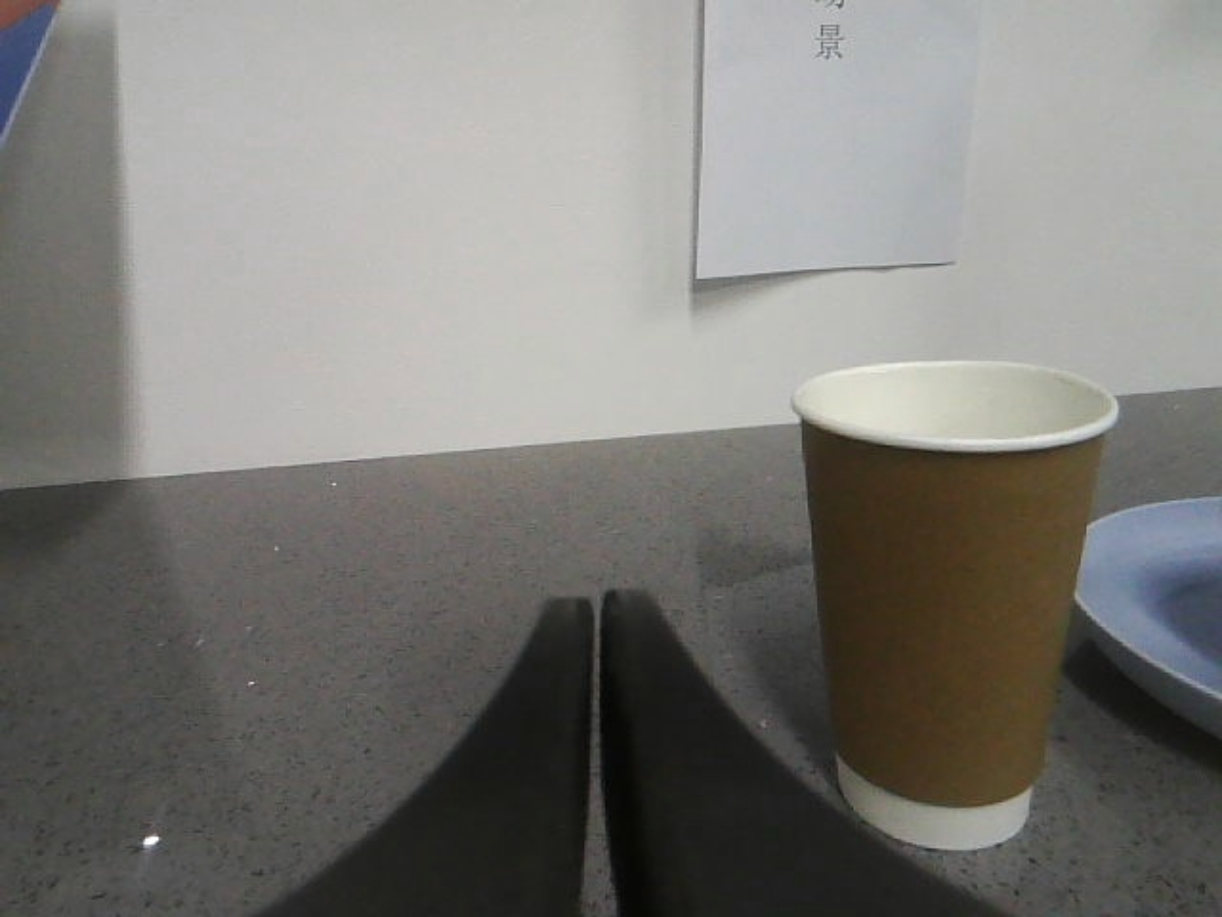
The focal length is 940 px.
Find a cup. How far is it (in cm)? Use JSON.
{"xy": [948, 595], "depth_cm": 25.4}
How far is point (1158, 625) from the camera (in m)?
0.377
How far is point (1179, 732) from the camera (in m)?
0.325
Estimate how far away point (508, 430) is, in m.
0.682
